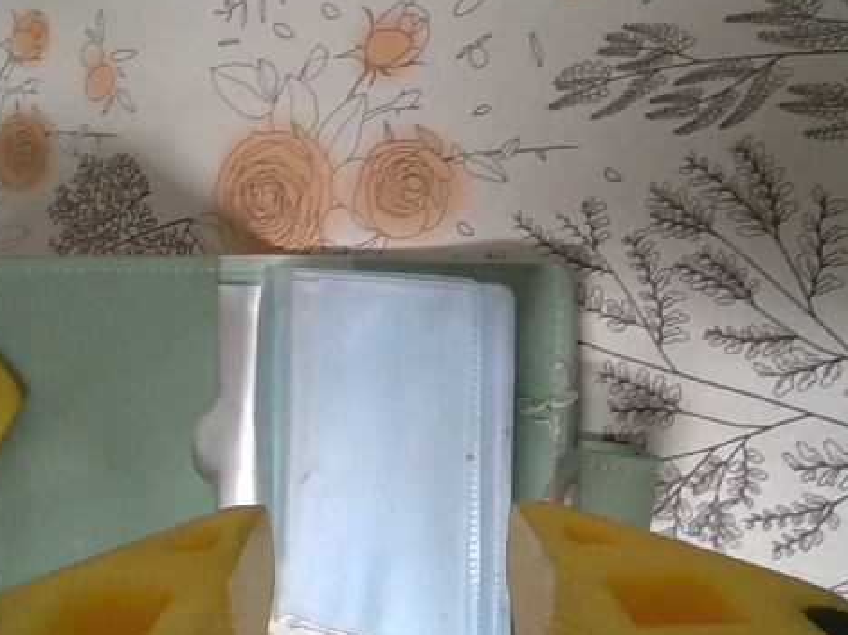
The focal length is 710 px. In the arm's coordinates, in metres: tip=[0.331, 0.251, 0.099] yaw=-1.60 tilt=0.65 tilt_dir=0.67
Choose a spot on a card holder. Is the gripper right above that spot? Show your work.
Card holder: pixel (105, 412)
Spot straight below the gripper: (538, 426)
Gap right in the picture ≈ -0.099 m
Gap up in the picture ≈ 0.004 m
Picture right, in the arm's axes = (cos(yaw), sin(yaw)) = (cos(-1.60), sin(-1.60)) = (-0.029, -1.000)
Picture up, in the arm's axes = (-sin(yaw), cos(yaw)) = (1.000, -0.029)
Move = gap right × picture right + gap up × picture up = -0.099 × (-0.029, -1.000) + 0.004 × (1.000, -0.029) = (0.007, 0.099) m
Target = tip + move = (0.331, 0.251) + (0.007, 0.099) = (0.338, 0.350) m
Length of the move = √(0.007² + 0.099²) = 0.099 m
Lined up (within 0.02 m)? 0.099 ≥ 0.02, so no
